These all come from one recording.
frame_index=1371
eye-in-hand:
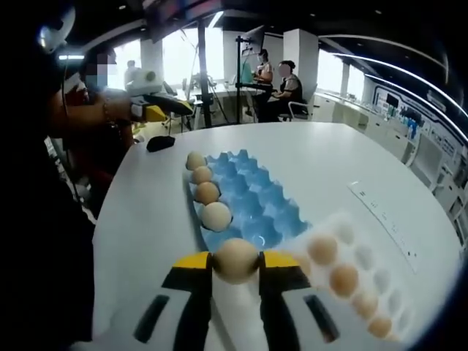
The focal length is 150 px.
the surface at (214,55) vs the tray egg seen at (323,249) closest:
tray egg seen at (323,249)
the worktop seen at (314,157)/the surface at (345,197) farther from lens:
worktop seen at (314,157)
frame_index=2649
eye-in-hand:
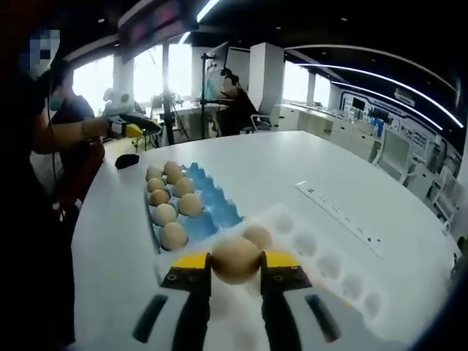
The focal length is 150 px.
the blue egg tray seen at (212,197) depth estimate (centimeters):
29.6
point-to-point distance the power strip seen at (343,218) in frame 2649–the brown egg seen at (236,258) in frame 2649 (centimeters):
30.9
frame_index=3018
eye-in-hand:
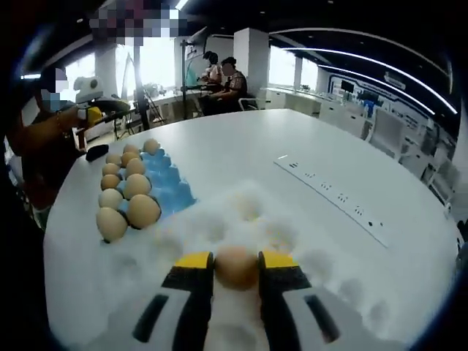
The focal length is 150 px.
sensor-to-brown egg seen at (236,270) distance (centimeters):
9.6
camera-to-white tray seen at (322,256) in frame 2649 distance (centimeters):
17.8
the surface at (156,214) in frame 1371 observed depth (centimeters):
24.1
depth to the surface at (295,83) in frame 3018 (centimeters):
493.8
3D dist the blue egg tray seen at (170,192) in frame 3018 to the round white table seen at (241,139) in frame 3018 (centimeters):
27.4
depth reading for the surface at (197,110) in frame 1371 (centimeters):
183.6
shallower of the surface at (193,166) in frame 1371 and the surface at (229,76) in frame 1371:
surface at (193,166) in frame 1371
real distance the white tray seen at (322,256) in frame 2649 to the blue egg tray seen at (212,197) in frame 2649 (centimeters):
22.1
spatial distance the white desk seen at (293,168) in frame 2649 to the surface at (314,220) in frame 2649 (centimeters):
22.6
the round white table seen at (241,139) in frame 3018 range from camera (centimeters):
41.8
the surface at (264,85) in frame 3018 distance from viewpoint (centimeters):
375.0
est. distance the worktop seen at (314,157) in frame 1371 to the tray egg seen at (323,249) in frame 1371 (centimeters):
31.7
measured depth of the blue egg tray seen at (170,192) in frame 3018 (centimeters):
20.4
